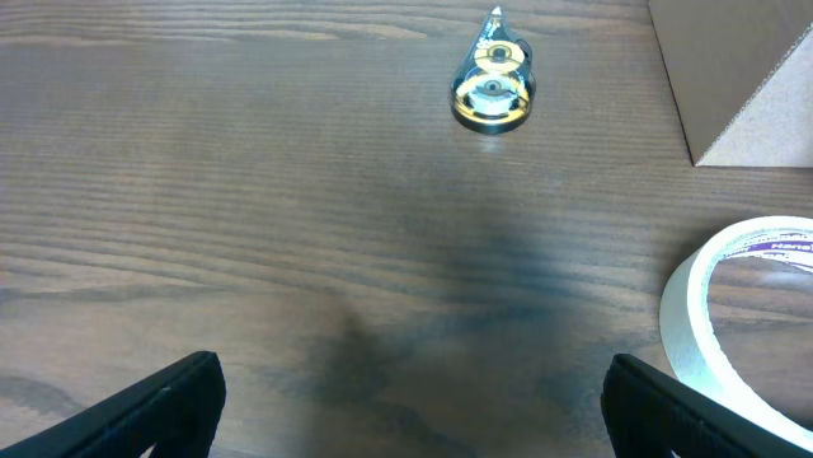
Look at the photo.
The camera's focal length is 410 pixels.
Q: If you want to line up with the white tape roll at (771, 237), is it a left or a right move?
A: right
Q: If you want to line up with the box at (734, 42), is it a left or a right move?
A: right
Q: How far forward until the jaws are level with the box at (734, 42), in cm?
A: roughly 11.9 cm
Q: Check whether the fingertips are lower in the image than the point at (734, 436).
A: no
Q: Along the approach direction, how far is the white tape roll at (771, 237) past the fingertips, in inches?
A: roughly 3.1 in
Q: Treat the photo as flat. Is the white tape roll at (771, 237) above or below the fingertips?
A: above
